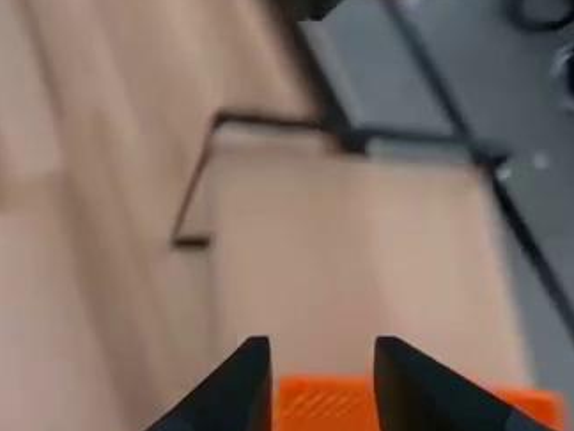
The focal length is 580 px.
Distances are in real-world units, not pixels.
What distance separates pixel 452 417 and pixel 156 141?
1.568 feet

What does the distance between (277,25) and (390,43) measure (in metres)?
1.401

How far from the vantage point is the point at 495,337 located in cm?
36.0

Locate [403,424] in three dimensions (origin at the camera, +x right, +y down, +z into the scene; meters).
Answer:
(0.018, 0.032, 0.087)

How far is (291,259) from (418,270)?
0.085m

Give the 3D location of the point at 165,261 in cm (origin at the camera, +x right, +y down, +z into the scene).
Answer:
(-9.9, 3.8, 47.1)

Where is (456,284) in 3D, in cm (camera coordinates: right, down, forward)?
(10.8, 4.4, 36.9)

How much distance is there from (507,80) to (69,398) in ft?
6.413

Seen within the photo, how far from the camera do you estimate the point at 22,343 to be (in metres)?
0.409

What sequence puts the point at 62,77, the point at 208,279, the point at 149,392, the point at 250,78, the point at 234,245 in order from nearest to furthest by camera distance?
the point at 234,245 → the point at 149,392 → the point at 208,279 → the point at 62,77 → the point at 250,78

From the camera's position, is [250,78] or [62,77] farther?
[250,78]

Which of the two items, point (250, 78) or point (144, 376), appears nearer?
point (144, 376)

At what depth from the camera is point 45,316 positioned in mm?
423

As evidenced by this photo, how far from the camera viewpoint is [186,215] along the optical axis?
49.4 cm

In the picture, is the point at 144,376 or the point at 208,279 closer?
the point at 144,376

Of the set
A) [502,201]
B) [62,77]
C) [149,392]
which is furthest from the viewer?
[502,201]

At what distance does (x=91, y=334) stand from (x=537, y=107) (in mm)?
1931

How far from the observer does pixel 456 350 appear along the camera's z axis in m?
0.348

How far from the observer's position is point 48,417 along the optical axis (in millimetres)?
392

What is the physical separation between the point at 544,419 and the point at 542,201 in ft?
5.585

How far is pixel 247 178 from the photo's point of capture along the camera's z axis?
1.171 feet

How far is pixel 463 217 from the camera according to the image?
395 mm

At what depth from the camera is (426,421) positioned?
0.256ft
